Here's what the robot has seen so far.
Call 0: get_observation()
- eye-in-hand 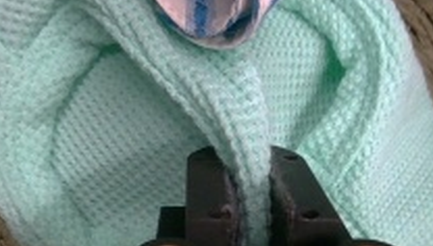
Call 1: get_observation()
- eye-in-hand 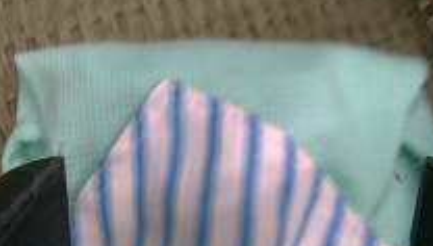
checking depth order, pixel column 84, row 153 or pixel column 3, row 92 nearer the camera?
pixel column 84, row 153
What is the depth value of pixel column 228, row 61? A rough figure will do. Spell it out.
seven inches
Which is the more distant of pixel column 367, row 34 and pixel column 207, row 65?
pixel column 367, row 34
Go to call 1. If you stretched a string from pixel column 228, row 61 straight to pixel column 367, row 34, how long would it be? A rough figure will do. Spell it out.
three inches
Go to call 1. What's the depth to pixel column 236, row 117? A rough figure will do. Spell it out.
six inches
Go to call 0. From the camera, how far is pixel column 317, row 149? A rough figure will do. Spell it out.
four inches
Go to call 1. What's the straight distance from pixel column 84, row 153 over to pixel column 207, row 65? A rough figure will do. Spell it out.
two inches
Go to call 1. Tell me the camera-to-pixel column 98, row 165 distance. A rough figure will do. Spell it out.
six inches
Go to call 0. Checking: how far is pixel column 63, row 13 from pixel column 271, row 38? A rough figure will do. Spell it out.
two inches
